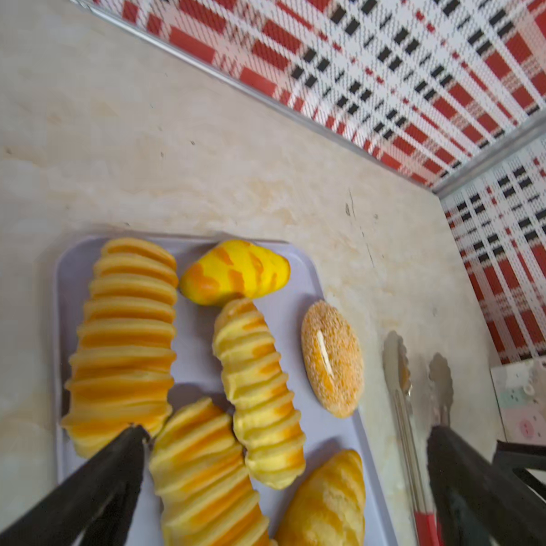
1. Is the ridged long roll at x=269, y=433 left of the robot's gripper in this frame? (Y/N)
Y.
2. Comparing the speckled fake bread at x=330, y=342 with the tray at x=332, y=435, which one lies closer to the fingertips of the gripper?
speckled fake bread
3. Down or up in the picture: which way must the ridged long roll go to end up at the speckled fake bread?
up
